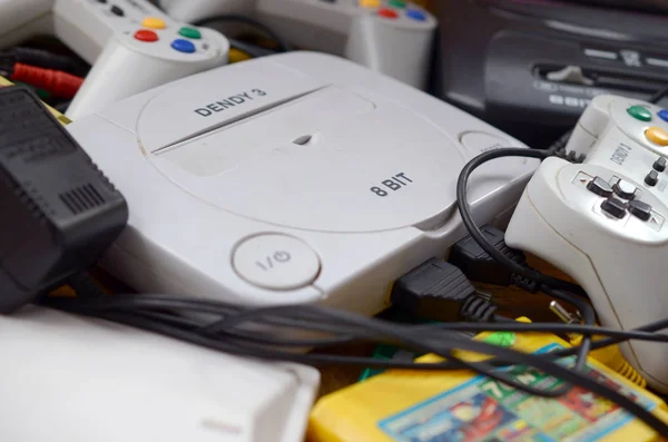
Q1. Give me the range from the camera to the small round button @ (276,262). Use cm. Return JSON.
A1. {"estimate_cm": 45.8}

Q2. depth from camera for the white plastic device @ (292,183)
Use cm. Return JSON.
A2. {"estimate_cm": 50.5}

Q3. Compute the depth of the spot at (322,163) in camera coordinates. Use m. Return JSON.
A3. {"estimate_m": 0.523}

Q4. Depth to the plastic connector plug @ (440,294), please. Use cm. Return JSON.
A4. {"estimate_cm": 48.2}

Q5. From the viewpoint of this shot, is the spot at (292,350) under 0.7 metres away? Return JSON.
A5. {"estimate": true}

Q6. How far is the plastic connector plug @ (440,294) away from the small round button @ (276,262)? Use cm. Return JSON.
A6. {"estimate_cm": 7.6}

